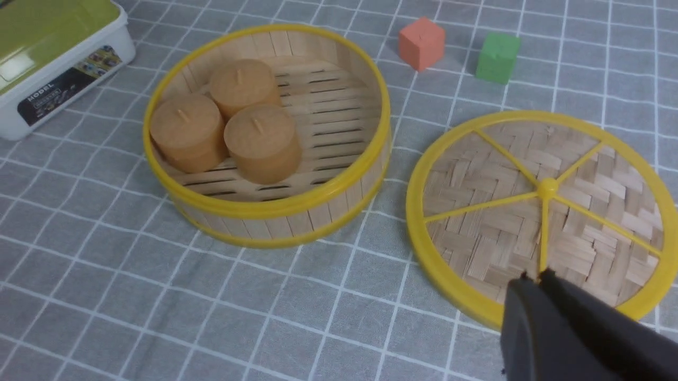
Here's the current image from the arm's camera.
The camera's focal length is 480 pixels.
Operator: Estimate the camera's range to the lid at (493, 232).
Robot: approximately 39.5 centimetres
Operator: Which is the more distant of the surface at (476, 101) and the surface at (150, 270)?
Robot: the surface at (476, 101)
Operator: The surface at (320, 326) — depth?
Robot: approximately 39.6 centimetres
